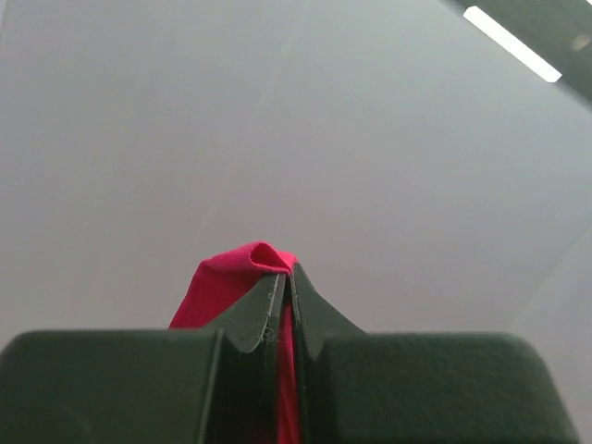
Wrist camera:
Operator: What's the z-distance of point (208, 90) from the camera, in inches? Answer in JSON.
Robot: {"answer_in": 24.1}
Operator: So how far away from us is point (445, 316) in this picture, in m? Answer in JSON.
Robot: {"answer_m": 0.904}
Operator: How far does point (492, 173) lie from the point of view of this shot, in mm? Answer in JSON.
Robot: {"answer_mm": 780}
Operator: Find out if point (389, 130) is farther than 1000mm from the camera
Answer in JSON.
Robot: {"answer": false}
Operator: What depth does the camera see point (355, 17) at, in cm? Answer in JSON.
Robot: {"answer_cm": 62.3}
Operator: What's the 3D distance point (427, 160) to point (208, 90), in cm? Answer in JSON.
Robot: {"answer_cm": 45.0}
